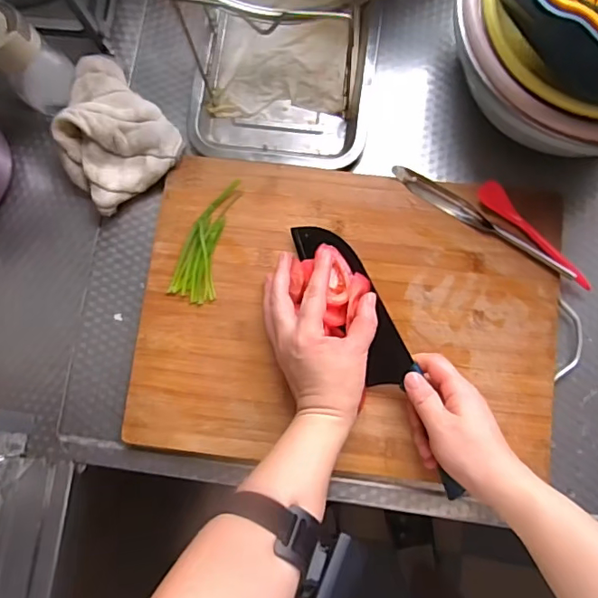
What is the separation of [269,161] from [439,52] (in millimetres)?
229

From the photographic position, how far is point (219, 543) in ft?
1.062

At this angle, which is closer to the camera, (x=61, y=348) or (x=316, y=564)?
(x=316, y=564)

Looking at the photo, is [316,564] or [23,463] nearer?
[316,564]

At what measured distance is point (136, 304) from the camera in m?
0.532

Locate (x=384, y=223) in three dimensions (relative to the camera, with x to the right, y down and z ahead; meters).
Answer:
(0.085, -0.076, 0.505)

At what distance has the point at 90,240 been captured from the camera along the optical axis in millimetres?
541

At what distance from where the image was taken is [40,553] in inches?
19.69

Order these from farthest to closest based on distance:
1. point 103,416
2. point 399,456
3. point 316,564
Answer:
1. point 103,416
2. point 399,456
3. point 316,564

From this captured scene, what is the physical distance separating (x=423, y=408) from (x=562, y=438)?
174 millimetres

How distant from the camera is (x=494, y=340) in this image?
48.0 cm

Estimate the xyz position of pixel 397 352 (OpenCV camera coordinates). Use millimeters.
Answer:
(88, 48, 451)

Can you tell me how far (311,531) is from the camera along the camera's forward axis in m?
0.355

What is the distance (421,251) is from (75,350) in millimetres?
362

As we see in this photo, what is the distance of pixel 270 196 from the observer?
0.514m

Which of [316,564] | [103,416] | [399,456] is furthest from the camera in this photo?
[103,416]

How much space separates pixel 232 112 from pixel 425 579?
1.146m

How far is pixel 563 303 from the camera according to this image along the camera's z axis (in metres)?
0.491

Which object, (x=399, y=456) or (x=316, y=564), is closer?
(x=316, y=564)

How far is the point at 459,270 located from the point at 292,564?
0.304 m

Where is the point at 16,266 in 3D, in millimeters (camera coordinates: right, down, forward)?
(-297, -34, 546)

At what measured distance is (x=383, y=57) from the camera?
0.554 metres

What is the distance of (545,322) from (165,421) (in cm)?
37.6
